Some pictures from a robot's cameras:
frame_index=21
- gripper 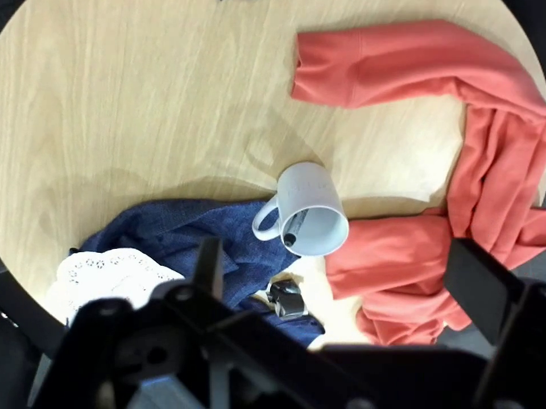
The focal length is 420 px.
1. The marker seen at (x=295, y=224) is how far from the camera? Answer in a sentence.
The distance from the camera to the marker seen at (x=295, y=224) is 56.2 centimetres.
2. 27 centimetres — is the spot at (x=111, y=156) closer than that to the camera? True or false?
False
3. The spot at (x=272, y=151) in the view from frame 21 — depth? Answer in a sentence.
The camera is separated from the spot at (x=272, y=151) in the view from frame 21 by 61.3 centimetres.
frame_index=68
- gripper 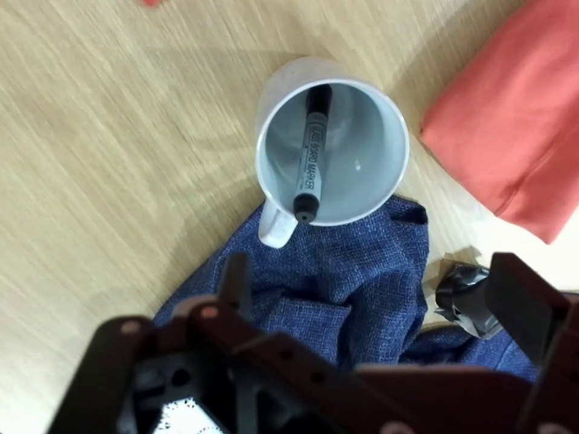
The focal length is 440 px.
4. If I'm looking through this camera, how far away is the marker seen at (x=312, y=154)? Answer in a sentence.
From the lens, the marker seen at (x=312, y=154) is about 28.2 centimetres away.
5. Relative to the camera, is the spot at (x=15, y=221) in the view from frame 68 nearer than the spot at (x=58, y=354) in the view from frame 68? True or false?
True
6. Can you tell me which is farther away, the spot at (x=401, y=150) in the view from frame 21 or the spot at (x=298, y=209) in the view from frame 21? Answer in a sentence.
Depth comparison of the spot at (x=401, y=150) in the view from frame 21 and the spot at (x=298, y=209) in the view from frame 21: the farther is the spot at (x=401, y=150) in the view from frame 21.
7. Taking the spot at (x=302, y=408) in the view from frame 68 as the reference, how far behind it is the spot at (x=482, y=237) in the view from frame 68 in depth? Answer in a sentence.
The depth offset of the spot at (x=482, y=237) in the view from frame 68 relative to the spot at (x=302, y=408) in the view from frame 68 is 34.6 centimetres.
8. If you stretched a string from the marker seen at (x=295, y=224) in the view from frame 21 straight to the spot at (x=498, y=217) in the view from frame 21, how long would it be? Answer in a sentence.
Going straight from the marker seen at (x=295, y=224) in the view from frame 21 to the spot at (x=498, y=217) in the view from frame 21 covers 29.4 centimetres.
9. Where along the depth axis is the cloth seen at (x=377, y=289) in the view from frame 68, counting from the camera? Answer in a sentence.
Along the camera's viewing axis, the cloth seen at (x=377, y=289) in the view from frame 68 is 41.2 centimetres out.
